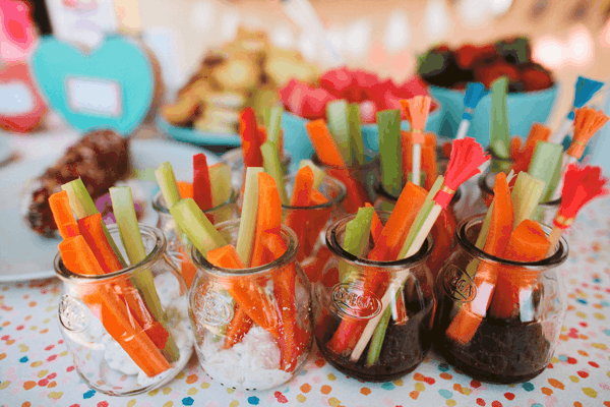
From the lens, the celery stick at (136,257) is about 27.9 cm away.
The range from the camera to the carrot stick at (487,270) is 27.4 cm.
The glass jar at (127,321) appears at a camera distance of 27.0 cm.
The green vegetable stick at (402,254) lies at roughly 26.7 cm from the camera.
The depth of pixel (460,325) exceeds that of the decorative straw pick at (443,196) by 4.4 cm.
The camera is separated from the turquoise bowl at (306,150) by 45.9 cm.
